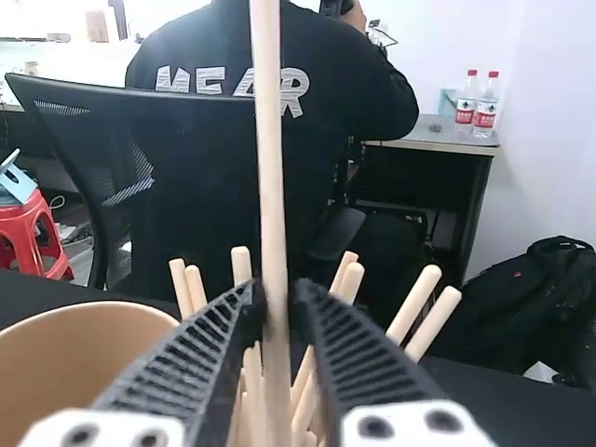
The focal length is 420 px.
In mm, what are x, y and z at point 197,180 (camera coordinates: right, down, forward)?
(-138, -55, 617)

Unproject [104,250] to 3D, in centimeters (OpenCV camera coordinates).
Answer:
(-34.5, 6.0, 78.0)

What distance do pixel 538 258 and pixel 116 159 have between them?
1116mm

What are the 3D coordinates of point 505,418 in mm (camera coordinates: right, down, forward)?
(163, 154, 324)

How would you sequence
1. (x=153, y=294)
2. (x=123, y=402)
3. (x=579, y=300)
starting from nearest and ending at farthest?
1. (x=123, y=402)
2. (x=153, y=294)
3. (x=579, y=300)

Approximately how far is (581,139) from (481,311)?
0.563m

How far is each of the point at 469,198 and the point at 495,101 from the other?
0.376 meters

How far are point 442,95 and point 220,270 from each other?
4.203ft

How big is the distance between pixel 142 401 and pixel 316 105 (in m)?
0.583

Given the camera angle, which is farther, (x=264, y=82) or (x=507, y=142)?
(x=507, y=142)

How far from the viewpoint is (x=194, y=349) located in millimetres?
97

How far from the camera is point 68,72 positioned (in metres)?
1.916

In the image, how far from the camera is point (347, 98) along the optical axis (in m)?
0.643

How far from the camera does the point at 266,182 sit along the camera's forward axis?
5.24 inches

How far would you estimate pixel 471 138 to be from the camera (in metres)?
1.408

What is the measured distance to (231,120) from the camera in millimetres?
564

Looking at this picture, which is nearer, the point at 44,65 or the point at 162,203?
the point at 162,203

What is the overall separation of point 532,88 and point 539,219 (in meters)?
0.409

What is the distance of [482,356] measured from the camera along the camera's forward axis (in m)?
1.154

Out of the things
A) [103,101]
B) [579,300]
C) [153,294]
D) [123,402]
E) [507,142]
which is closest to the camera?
[123,402]

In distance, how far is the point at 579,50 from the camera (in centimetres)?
116.1

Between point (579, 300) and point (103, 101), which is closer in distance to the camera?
point (103, 101)

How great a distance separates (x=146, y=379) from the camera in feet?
0.291
